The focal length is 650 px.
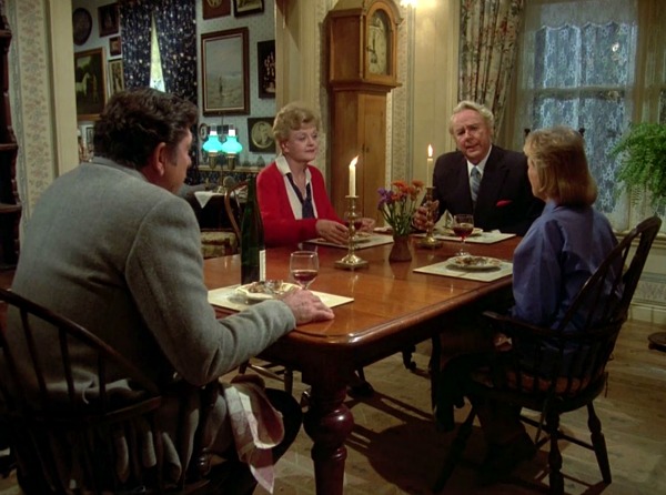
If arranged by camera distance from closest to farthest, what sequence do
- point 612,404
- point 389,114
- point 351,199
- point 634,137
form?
point 351,199 → point 612,404 → point 634,137 → point 389,114

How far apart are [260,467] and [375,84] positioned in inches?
128

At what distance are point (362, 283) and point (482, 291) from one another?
341mm

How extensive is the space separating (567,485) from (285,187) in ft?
5.44

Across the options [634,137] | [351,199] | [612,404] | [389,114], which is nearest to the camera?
[351,199]

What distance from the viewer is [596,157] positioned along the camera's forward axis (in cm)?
435

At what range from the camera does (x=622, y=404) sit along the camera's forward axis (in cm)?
287

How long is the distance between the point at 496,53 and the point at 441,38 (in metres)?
0.49

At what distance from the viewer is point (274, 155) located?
20.5 feet

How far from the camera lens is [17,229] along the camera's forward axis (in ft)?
9.93

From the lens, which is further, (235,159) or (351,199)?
(235,159)

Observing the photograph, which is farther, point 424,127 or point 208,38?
point 208,38

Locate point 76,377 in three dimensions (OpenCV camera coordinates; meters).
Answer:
(-0.48, 0.24, 1.21)

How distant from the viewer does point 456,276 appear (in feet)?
6.57

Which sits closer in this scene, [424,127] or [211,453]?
[211,453]

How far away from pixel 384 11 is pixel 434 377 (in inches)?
106

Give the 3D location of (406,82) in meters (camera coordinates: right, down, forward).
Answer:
(0.56, -1.24, 4.93)

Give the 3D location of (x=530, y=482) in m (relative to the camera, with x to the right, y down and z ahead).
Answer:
(0.66, 0.79, 2.19)

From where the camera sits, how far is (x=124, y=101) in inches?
50.7

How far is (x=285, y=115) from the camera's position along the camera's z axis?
9.61ft

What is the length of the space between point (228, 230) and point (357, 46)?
1.62 m

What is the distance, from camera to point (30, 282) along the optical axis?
1215 millimetres

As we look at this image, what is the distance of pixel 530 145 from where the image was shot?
77.4 inches
